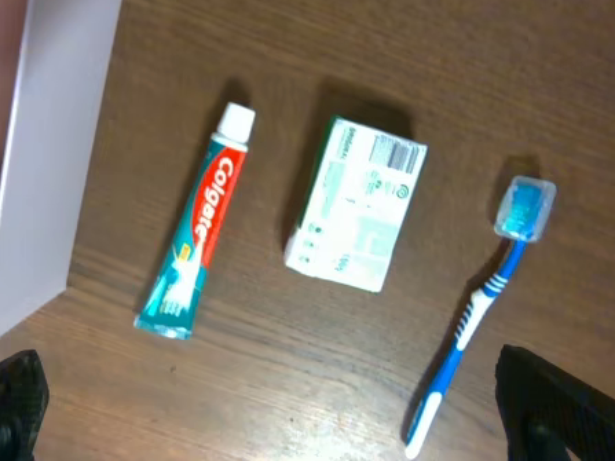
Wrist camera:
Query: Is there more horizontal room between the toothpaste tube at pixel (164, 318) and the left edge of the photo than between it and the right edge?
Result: no
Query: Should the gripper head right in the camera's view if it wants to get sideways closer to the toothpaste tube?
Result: no
